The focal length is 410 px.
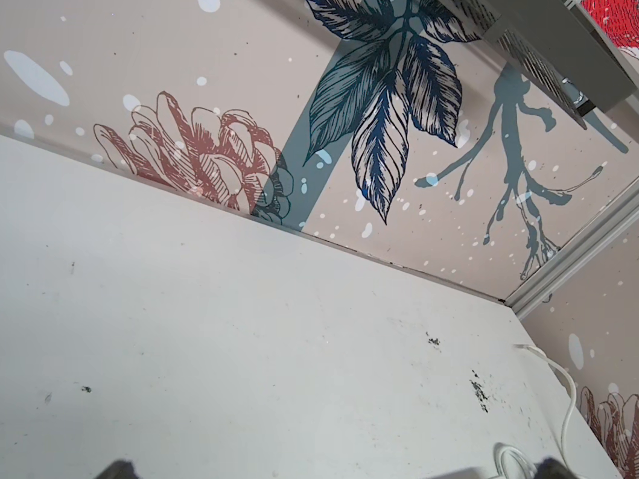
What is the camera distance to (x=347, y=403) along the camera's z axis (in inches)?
16.83

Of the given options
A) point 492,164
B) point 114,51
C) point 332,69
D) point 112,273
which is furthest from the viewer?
point 492,164

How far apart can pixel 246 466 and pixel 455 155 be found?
0.519 m

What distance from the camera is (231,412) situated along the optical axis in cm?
35.2

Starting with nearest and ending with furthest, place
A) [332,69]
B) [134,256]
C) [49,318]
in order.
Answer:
[49,318], [134,256], [332,69]

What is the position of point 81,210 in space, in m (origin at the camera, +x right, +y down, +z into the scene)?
(-0.239, -0.027, 0.417)

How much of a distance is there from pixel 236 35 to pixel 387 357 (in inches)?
16.04

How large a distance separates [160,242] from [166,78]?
0.180 m

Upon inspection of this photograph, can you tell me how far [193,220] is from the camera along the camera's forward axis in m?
0.500

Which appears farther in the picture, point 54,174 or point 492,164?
point 492,164

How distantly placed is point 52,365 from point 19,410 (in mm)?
35

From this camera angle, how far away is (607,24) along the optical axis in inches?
22.10

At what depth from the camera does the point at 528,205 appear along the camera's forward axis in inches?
29.62

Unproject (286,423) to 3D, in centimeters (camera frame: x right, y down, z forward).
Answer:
(-3.0, 15.8, 37.2)

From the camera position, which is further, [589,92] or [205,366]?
[589,92]

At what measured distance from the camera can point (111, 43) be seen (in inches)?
17.51

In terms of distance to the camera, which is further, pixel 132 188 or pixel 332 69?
pixel 332 69

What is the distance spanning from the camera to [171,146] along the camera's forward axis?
0.528 meters

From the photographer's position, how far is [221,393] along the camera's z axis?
1.177ft

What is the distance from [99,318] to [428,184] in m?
0.511

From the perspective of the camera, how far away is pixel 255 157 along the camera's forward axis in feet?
1.863

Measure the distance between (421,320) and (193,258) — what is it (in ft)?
1.190

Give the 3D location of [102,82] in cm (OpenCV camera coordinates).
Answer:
(-24.1, -16.3, 46.5)
